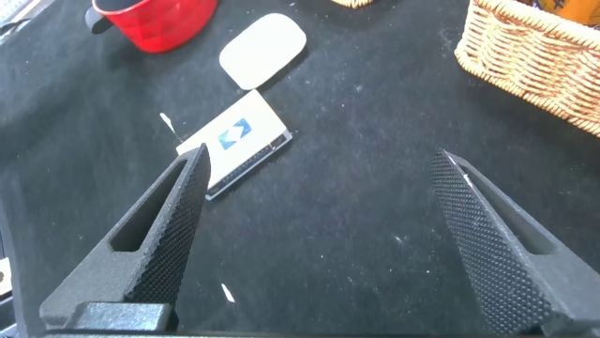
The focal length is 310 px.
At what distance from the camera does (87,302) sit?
65 mm

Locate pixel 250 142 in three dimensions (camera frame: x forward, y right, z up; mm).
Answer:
(273, -42, 27)

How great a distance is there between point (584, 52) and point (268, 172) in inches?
8.90

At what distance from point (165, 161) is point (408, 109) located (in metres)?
0.245

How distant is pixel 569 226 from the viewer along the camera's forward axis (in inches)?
7.33

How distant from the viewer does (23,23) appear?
1.961 feet

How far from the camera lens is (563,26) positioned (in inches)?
6.69

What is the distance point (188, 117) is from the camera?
0.336 metres

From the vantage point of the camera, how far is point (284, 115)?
29.5 cm

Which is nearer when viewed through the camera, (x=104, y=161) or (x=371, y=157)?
(x=371, y=157)

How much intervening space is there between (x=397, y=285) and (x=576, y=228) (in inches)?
4.48

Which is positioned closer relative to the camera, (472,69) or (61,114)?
(472,69)

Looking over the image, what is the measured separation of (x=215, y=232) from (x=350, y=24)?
0.247 m

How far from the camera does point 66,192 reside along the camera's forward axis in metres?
0.352

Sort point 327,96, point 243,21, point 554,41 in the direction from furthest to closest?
point 243,21
point 327,96
point 554,41

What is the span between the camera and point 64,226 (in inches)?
13.00

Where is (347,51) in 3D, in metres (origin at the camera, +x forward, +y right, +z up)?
(0.303, 0.050, 0.120)

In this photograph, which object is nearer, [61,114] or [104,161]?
[104,161]

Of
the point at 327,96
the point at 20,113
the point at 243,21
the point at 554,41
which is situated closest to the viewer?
the point at 554,41

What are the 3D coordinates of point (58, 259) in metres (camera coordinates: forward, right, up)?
(0.314, -0.249, -0.091)

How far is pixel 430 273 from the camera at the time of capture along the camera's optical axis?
201 mm

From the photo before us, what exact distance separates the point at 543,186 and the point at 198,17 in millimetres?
397

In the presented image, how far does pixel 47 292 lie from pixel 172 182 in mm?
307
